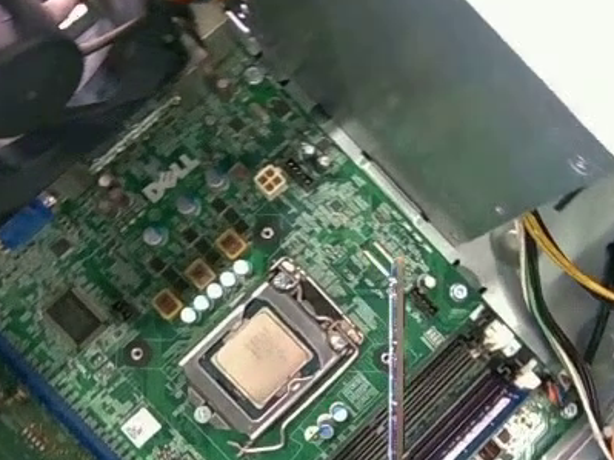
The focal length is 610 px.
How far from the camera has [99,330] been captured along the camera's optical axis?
0.261m

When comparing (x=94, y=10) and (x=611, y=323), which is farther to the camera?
(x=611, y=323)

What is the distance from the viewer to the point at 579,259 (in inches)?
11.00

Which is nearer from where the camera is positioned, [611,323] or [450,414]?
[450,414]

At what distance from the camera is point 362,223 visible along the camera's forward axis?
0.270 m

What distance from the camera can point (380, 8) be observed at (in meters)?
0.172

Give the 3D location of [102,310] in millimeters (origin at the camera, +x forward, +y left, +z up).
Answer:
(263, 86, -34)

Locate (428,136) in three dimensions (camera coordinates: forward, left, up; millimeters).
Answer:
(209, -42, 32)

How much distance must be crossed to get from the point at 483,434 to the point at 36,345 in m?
0.192

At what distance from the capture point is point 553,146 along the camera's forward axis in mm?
148

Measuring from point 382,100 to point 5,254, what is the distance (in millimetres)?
170

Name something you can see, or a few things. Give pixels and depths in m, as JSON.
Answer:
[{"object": "power supply", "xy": [531, 14], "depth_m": 0.134}]

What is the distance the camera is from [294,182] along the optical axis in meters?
0.273

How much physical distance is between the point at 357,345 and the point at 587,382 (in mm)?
102

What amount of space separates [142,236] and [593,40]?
7.43 inches

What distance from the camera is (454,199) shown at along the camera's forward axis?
0.761 feet

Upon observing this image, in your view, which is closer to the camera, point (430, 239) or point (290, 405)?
point (290, 405)

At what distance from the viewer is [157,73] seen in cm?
21.8
